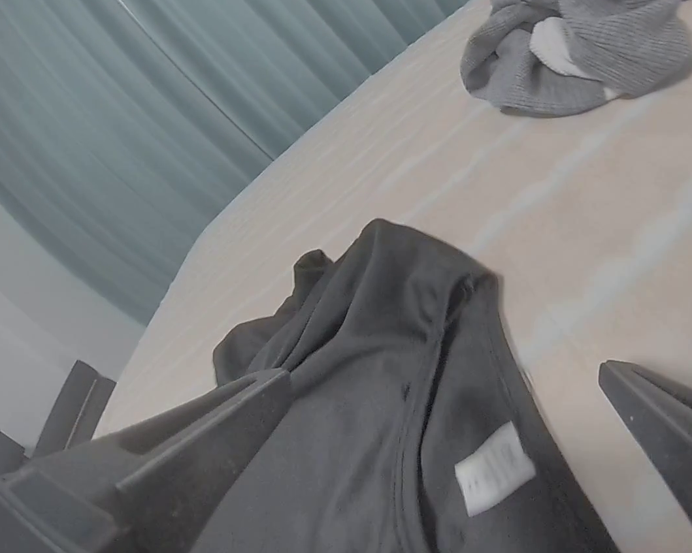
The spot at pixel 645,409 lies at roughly 6cm from the camera.
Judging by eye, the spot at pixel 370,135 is 48cm from the camera.
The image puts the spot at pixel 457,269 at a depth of 17cm.
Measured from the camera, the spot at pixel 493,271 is 16cm away.
